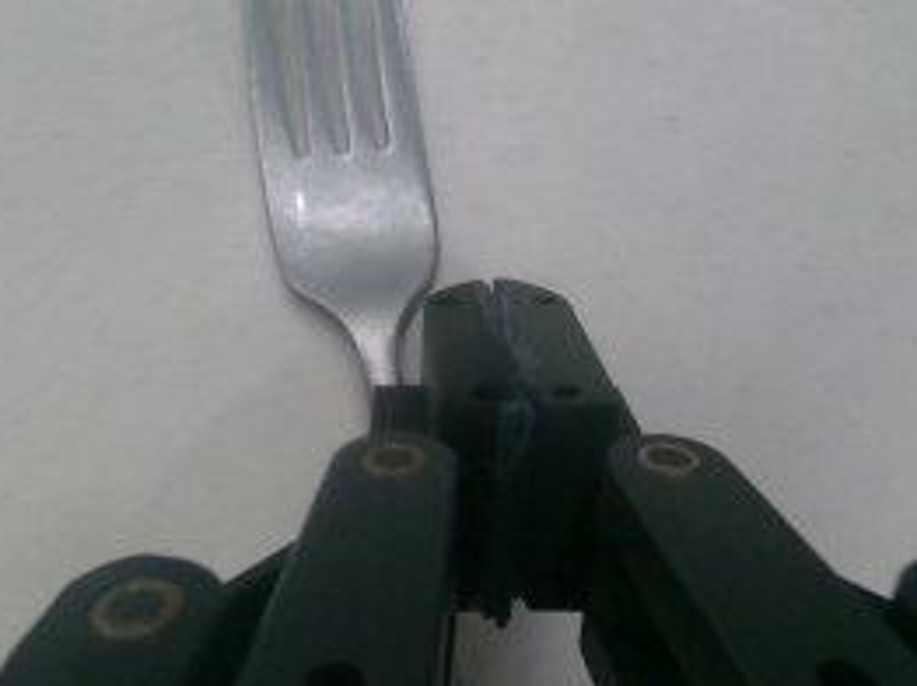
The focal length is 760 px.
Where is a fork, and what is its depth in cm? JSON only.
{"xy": [351, 211], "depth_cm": 11.0}
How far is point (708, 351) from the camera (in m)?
0.116
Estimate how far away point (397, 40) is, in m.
0.113
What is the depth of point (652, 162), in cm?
11.7
